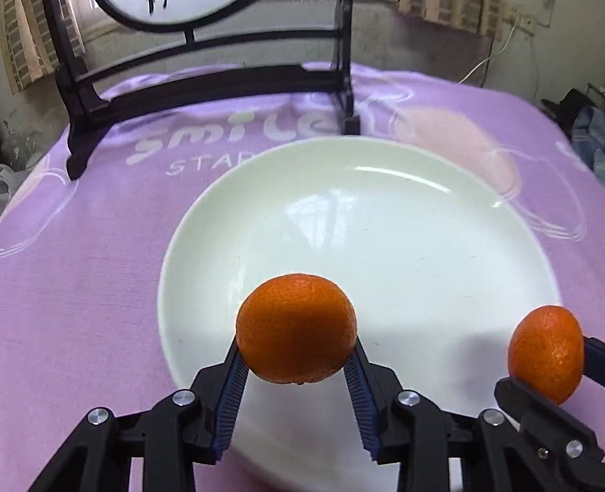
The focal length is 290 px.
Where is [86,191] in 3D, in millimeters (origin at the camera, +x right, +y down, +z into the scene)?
(-231, -65, 248)

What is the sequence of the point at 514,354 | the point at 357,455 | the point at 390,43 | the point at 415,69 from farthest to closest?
the point at 415,69 → the point at 390,43 → the point at 357,455 → the point at 514,354

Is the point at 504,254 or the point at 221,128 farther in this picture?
the point at 221,128

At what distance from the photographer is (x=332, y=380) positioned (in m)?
0.141

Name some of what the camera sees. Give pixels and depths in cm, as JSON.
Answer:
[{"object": "orange tangerine", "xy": [296, 327], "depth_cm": 9.0}, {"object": "black wooden stand", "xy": [205, 87], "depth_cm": 29.8}, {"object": "white plate", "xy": [395, 253], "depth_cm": 19.3}]

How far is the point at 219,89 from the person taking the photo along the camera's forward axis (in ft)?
0.988

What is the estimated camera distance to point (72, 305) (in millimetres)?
167

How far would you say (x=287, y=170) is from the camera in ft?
0.727

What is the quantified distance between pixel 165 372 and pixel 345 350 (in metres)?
0.112

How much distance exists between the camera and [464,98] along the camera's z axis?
0.359 m

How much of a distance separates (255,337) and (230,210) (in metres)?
0.124

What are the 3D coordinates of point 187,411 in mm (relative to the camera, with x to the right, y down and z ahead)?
(-32, 45, 66)

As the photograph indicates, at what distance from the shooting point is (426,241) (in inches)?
7.85

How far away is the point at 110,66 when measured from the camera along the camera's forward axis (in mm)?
245

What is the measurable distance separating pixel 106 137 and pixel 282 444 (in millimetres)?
431

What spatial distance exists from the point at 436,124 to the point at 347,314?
302 millimetres

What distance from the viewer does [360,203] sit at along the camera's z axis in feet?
0.722
